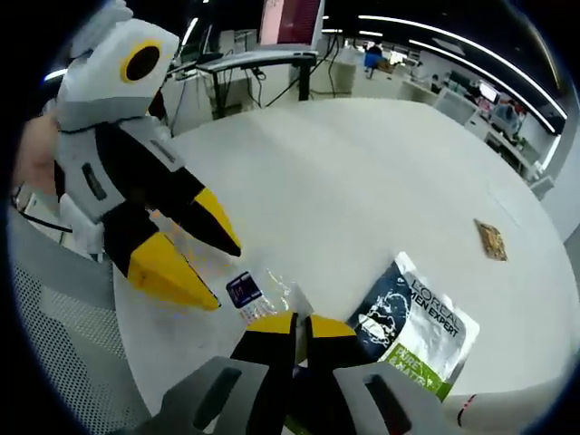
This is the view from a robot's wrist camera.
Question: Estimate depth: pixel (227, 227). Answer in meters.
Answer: About 0.120 meters.

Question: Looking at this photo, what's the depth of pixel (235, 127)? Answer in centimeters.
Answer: The depth is 30.2 centimeters.

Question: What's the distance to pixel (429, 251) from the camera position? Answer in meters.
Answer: It's roughly 0.158 meters from the lens.

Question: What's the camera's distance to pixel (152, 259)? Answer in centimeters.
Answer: Somewhere near 6.3 centimeters.

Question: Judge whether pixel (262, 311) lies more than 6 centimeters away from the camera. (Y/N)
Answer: Y

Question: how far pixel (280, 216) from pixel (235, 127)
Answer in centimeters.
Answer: Just about 23.5 centimeters.

